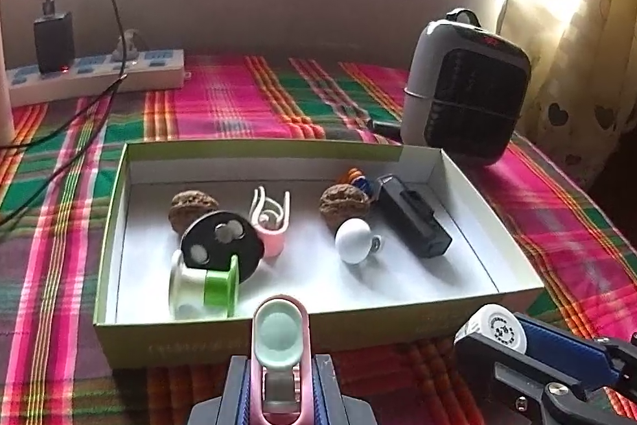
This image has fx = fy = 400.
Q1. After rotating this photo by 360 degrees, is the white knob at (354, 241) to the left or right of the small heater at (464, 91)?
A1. left

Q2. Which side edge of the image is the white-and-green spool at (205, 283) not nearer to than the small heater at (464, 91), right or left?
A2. right

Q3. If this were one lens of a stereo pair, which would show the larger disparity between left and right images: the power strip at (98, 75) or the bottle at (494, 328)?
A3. the bottle

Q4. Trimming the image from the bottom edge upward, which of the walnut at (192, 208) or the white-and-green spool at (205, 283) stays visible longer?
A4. the walnut

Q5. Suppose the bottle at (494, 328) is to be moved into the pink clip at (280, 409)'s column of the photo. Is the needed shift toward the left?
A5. yes

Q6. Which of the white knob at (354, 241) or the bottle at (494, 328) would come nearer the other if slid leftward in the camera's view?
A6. the bottle

